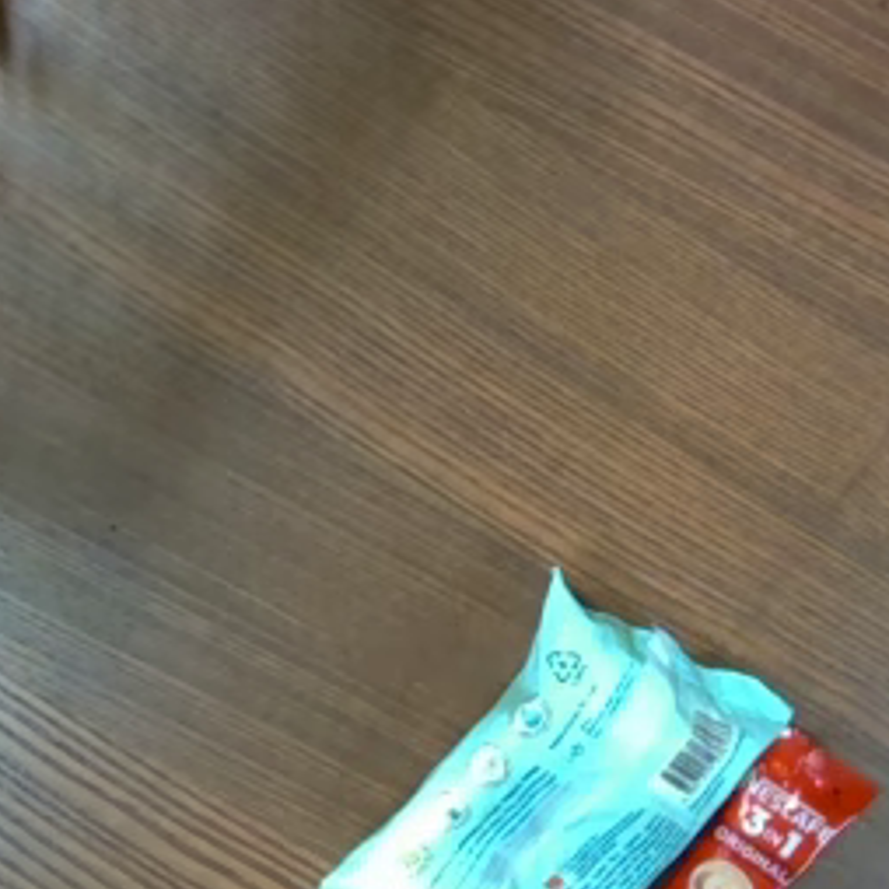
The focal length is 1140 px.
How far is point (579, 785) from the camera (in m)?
0.322
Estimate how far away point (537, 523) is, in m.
0.339
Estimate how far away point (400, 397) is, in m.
0.333
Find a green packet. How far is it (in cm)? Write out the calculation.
Pixel: (544, 824)
Edges: (463, 741), (651, 881)
Span in the image = √((651 - 463)² + (881 - 741)²) = 234 px
Real span ≈ 7.2 cm
Depth = focal length · real span / span in the image = 1140 · 7.2 / 234 = 35.1 cm
